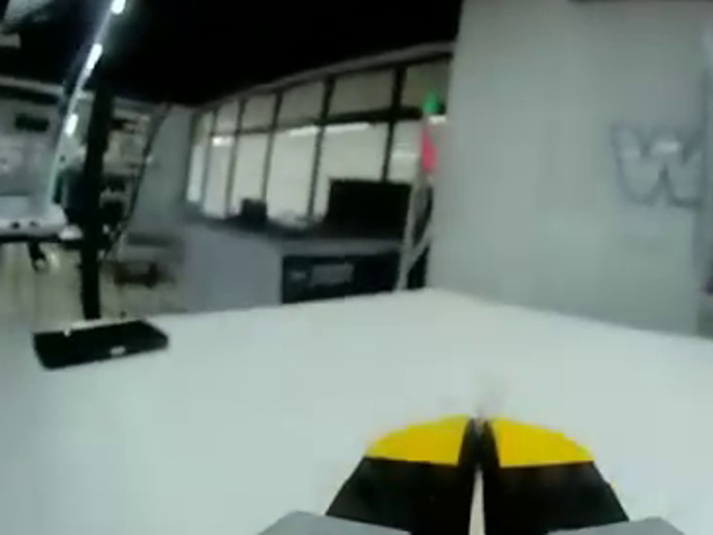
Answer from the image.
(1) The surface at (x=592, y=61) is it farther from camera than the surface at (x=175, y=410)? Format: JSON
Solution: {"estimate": true}
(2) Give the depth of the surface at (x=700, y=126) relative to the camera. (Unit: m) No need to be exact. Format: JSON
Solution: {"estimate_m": 1.6}
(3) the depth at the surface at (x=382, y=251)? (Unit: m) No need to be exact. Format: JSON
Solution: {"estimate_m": 2.6}
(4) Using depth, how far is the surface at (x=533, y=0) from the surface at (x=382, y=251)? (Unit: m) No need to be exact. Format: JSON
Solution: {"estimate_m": 2.0}
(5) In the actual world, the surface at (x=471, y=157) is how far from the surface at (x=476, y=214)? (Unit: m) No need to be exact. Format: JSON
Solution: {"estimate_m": 0.4}
